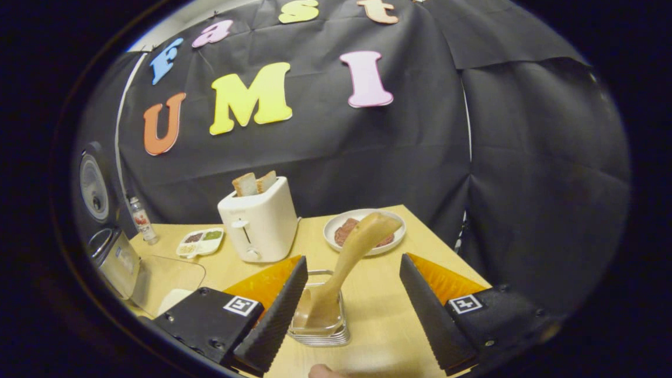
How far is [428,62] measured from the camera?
562 millimetres

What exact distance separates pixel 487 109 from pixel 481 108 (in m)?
0.031

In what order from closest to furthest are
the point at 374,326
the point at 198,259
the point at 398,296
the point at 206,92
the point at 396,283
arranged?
1. the point at 374,326
2. the point at 398,296
3. the point at 396,283
4. the point at 198,259
5. the point at 206,92

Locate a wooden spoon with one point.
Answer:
[351, 255]

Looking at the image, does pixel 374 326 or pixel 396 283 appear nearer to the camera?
pixel 374 326

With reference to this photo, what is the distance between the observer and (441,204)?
73.6cm

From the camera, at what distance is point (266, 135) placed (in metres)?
0.635

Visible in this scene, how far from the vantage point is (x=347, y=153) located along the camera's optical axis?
0.657 metres

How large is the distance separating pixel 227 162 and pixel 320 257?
55.0cm

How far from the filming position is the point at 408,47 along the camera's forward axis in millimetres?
546

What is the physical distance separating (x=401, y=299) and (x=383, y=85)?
744mm

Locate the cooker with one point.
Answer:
[111,257]

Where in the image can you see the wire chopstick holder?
[320,329]

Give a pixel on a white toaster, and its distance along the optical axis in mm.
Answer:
(259, 222), 341 mm

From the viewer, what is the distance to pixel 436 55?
1.797 ft

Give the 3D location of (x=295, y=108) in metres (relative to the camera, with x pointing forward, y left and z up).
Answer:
(0.619, 0.151, 0.333)

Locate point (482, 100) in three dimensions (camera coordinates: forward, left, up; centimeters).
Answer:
(51.4, -60.3, 41.8)

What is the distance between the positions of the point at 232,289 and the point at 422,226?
45.9 centimetres

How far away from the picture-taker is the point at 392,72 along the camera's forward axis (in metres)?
0.579

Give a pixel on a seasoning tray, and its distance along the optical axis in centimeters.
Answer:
(200, 241), 44.1 centimeters

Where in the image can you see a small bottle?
[141,219]

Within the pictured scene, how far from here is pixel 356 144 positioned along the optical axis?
2.129 ft

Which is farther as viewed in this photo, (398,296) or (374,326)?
(398,296)
